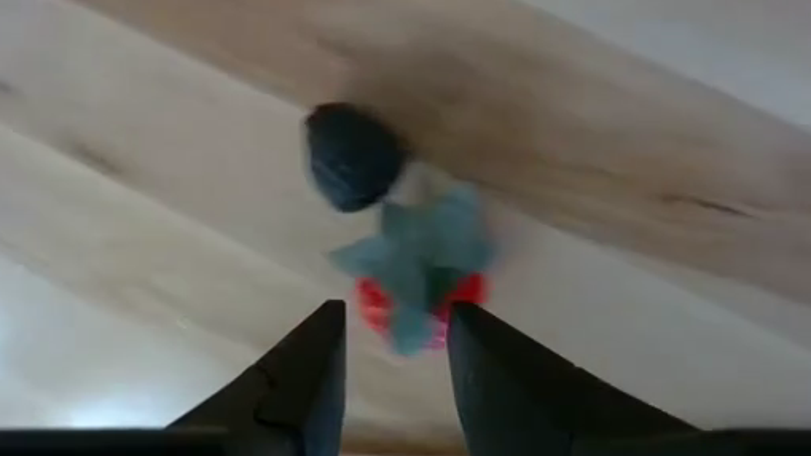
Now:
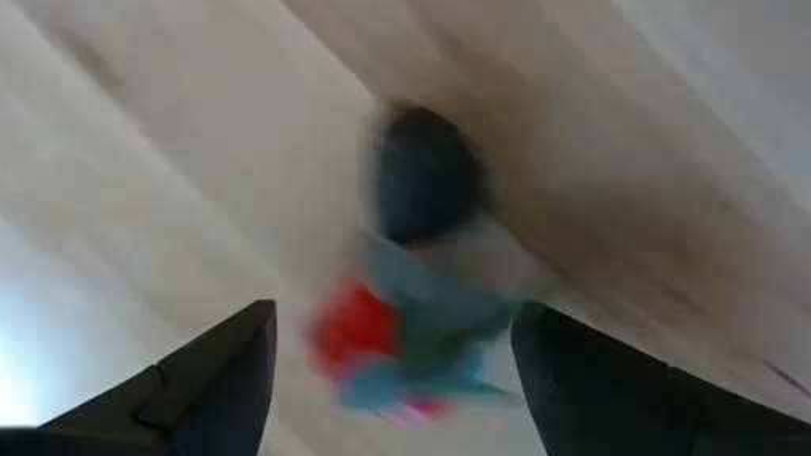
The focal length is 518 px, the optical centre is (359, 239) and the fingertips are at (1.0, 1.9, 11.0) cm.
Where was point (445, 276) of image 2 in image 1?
[399, 223]
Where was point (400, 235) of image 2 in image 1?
[350, 208]
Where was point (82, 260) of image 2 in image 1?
[145, 306]
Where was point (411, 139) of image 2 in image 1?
[327, 130]
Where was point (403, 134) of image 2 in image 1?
[320, 128]
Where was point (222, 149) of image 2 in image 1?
[211, 190]
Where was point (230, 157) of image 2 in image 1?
[219, 194]
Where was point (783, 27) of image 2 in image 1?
out of view
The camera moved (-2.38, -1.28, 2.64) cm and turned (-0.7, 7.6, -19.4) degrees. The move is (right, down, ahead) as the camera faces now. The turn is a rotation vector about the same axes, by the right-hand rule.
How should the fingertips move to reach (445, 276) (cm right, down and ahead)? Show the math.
In image 1: (399, 223)
Lens distortion: small
Corrected for the turn = (399, 223) rotated by (0.7, -7.6, 19.4) degrees = (336, 219)
Parallax in x = 336 − 445 = -109 px
Pixels from centre = 336 − 359 = -23 px
Depth = (focal length × move right − pixels from centre × move ahead) ÷ parallax = (518 × (-2.38) − (-23) × 2.64) ÷ (-109) = (-1232.84 − (-60.72)) ÷ (-109) = -1172.12 ÷ (-109) = 10.8 cm
Right of the camera = (x − centre x) × depth ÷ focal length = (445 − 359) × 10.8 ÷ 518 = 1.8 cm
Down from the camera = (y − centre y) × depth ÷ focal length = (276 − 239) × 10.8 ÷ 518 = 0.8 cm
Offset = (right, down, depth) − fingertips = (1.8, 0.8, 10.8) − (1.0, 1.9, 11.0) = (0.8, -1.1, -0.2) cm
Would closing now pinch that exact spot? maybe
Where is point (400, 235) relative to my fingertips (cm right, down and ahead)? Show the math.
In image 1: (350, 208)
Lens distortion: small
Corrected for the turn = (350, 208) rotated by (0.7, -7.6, 19.4) degrees = (294, 189)
Parallax in x = 294 − 400 = -106 px
Pixels from centre = 294 − 359 = -65 px
Depth = (focal length × move right − pixels from centre × move ahead) ÷ parallax = (518 × (-2.38) − (-65) × 2.64) ÷ (-106) = (-1232.84 − (-171.6)) ÷ (-106) = -1061.24 ÷ (-106) = 10.0 cm
Right of the camera = (x − centre x) × depth ÷ focal length = (400 − 359) × 10.0 ÷ 518 = 0.8 cm
Down from the camera = (y − centre y) × depth ÷ focal length = (235 − 239) × 10.0 ÷ 518 = -0.1 cm
Offset = (right, down, depth) − fingertips = (0.8, -0.1, 10.0) − (1.0, 1.9, 11.0) = (-0.2, -2.0, -1.0) cm
Would closing now pinch that exact spot? no
